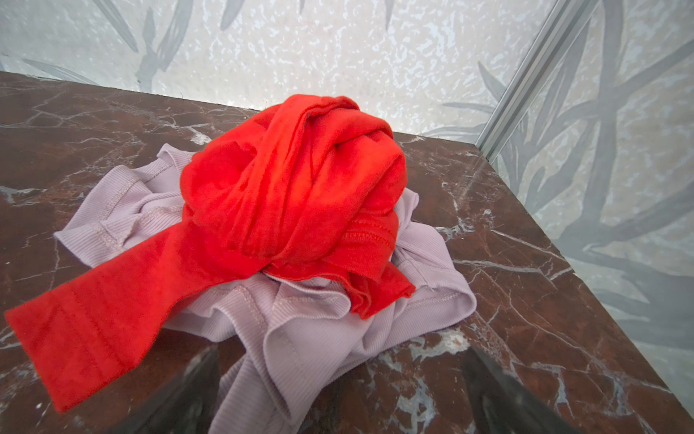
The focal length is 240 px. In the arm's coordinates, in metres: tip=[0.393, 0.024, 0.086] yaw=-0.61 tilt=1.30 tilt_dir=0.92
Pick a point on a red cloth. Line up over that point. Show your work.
Red cloth: pixel (292, 188)
Spot straight below the gripper: (322, 391)
Error right in the image ~ -0.026 m
Error up in the image ~ 0.072 m
Image right, in the arm's axes = (cos(yaw), sin(yaw)) = (cos(-0.61), sin(-0.61)) = (0.820, -0.573)
Image up, in the arm's axes = (-sin(yaw), cos(yaw)) = (0.573, 0.820)
Move = error right * image right + error up * image up = -0.026 * (0.820, -0.573) + 0.072 * (0.573, 0.820) = (0.020, 0.074) m
Goal = tip + move = (0.393, 0.024) + (0.020, 0.074) = (0.413, 0.098) m
Length of the move = sqrt(0.020**2 + 0.074**2) = 0.077 m
Already lined up (within 0.02 m)? 0.077 >= 0.02, so no
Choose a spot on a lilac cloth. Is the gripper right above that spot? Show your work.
Lilac cloth: pixel (304, 339)
Spot straight below the gripper: (322, 391)
Error right in the image ~ -0.011 m
Error up in the image ~ 0.019 m
Image right, in the arm's axes = (cos(yaw), sin(yaw)) = (cos(-0.61), sin(-0.61)) = (0.820, -0.573)
Image up, in the arm's axes = (-sin(yaw), cos(yaw)) = (0.573, 0.820)
Move = error right * image right + error up * image up = -0.011 * (0.820, -0.573) + 0.019 * (0.573, 0.820) = (0.002, 0.022) m
Goal = tip + move = (0.393, 0.024) + (0.002, 0.022) = (0.395, 0.046) m
Length of the move = sqrt(0.002**2 + 0.022**2) = 0.022 m
Lined up (within 0.02 m)? 0.022 >= 0.02, so no
